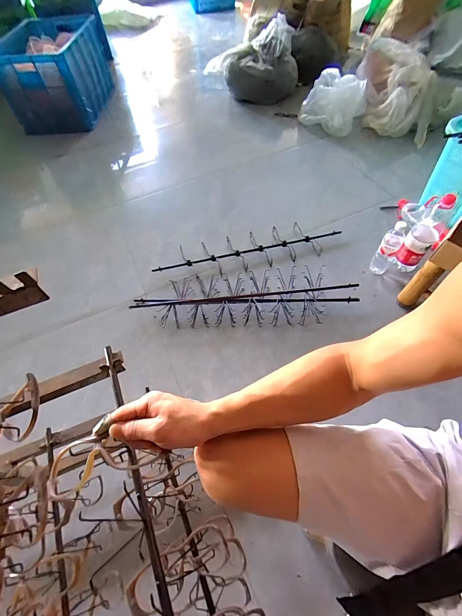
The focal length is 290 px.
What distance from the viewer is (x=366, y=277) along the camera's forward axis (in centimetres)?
101.1

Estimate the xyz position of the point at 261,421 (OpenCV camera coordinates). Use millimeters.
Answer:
(38, 143, 367)

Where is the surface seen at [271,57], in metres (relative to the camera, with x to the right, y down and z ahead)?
(0.197, -1.224, 1.424)

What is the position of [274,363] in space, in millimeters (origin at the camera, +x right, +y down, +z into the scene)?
(130, 165, 867)

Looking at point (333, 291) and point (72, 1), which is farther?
point (72, 1)

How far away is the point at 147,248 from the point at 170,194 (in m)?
0.250

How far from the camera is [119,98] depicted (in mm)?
1747

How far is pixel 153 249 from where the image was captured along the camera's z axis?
1.097 m

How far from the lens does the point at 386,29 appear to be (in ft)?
5.921

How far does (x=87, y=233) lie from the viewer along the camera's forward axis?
1.086m

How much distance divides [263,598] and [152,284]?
2.821 ft

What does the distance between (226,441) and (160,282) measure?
2.425 feet

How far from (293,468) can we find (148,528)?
0.629 feet

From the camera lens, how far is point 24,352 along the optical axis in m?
0.898

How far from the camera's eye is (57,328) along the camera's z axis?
0.919 metres

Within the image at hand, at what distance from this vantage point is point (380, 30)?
5.637 feet

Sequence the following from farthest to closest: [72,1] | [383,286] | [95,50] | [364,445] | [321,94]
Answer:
[72,1], [95,50], [321,94], [383,286], [364,445]

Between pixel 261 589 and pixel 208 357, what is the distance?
0.526 meters

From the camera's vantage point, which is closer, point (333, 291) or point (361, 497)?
point (361, 497)

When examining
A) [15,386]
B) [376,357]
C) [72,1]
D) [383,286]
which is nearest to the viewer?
[376,357]

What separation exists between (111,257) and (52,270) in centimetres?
20.2

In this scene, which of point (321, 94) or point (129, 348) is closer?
point (129, 348)

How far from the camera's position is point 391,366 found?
0.305m
